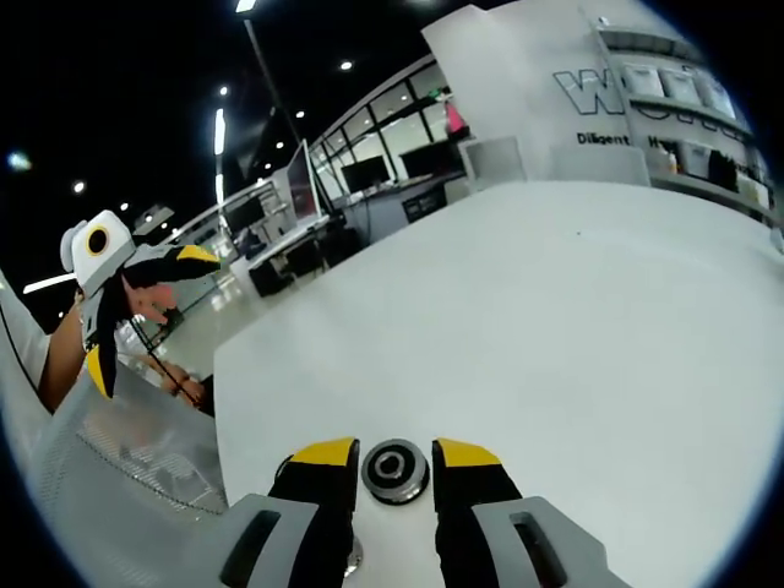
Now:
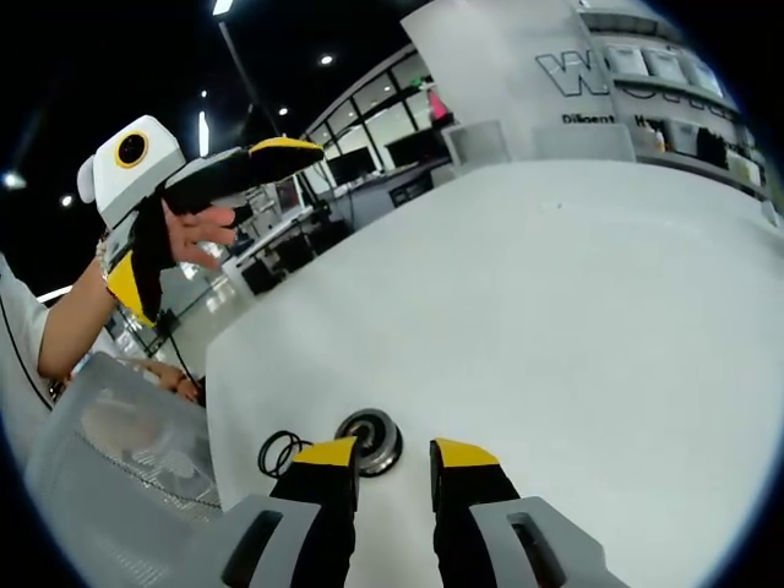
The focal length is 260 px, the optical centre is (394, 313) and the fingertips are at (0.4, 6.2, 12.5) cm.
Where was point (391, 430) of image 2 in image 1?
[420, 462]
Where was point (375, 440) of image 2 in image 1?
[404, 471]
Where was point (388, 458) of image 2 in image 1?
[416, 489]
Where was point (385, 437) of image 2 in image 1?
[414, 469]
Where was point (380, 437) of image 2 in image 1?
[409, 469]
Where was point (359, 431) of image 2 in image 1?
[388, 463]
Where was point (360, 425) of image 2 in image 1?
[389, 456]
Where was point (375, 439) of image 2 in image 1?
[404, 470]
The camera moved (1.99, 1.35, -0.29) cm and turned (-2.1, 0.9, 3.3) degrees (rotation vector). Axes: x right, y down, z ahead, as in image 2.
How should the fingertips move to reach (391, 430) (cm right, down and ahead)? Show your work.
Same point in image 1: (420, 462)
Lens distortion: too large to triangulate
Estimated depth ≈ 14.5 cm
Right of the camera ≈ -0.2 cm
Down from the camera ≈ 7.1 cm
From the fingertips = (right, down, depth) - fingertips = (-0.2, 7.1, 14.5) - (0.4, 6.2, 12.5) = (-0.6, 0.9, 2.0) cm
Would the fingertips close on that exact spot? no
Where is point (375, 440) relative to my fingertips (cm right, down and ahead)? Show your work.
Same point in image 1: (404, 471)
Lens distortion: too large to triangulate
Estimated depth ≈ 14.0 cm
Right of the camera ≈ -1.1 cm
Down from the camera ≈ 7.5 cm
From the fingertips = (right, down, depth) - fingertips = (-1.1, 7.5, 14.0) - (0.4, 6.2, 12.5) = (-1.5, 1.3, 1.5) cm
Would the fingertips close on that exact spot? maybe
